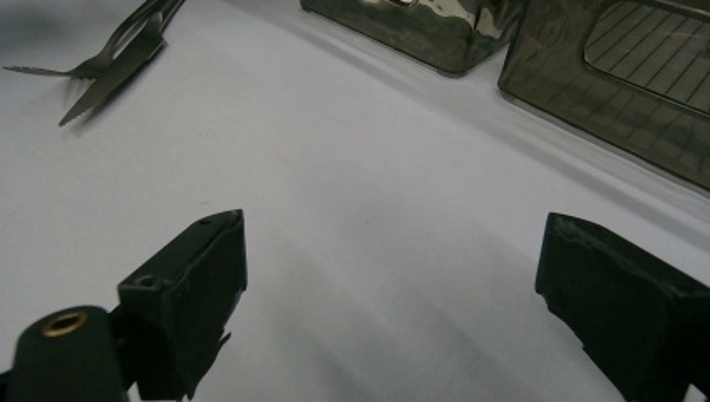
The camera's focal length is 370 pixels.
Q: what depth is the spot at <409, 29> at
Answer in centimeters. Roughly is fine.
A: 22cm
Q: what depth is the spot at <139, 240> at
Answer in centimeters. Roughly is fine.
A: 15cm
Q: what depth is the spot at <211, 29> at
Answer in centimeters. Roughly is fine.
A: 26cm
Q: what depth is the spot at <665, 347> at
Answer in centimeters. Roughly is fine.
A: 6cm
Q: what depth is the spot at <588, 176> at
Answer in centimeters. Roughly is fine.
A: 16cm
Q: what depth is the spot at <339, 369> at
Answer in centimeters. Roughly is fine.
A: 12cm
